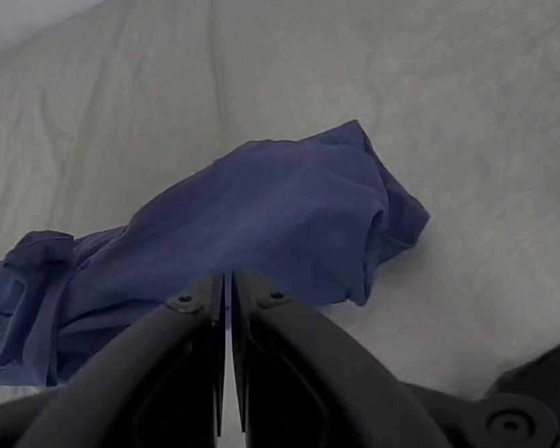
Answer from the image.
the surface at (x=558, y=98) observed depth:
24.8 cm
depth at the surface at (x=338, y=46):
37.8 cm
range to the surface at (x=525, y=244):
21.8 cm
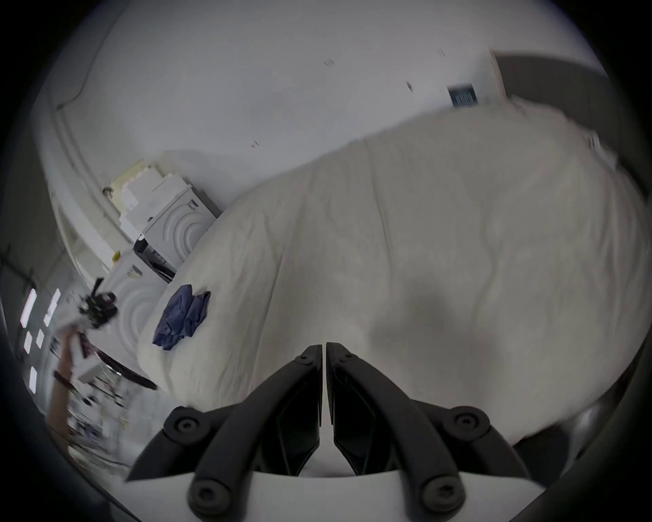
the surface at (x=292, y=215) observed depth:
54.4 cm
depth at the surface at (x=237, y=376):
26.7 cm
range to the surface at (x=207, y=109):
83.5 cm
